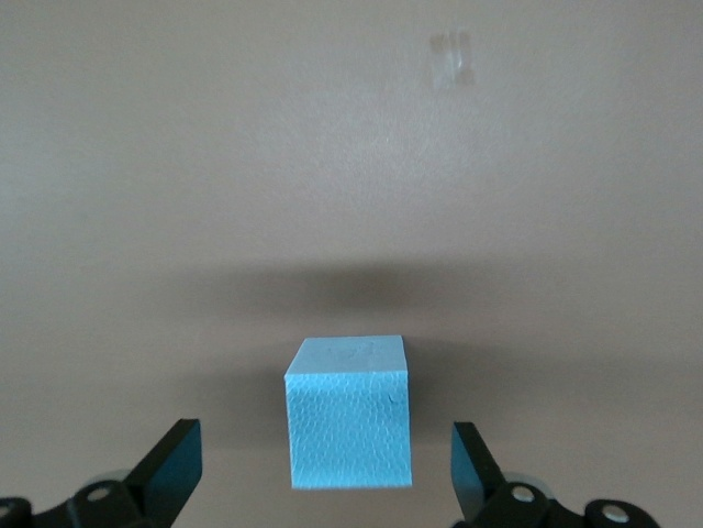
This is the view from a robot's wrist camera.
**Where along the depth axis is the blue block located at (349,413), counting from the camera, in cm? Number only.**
20.4

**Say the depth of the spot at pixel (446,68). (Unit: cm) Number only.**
23.6

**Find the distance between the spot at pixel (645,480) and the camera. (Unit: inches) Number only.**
10.7

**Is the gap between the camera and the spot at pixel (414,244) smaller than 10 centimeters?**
No.

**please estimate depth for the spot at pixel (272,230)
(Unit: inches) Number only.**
10.0

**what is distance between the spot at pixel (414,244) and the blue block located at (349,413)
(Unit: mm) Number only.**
104

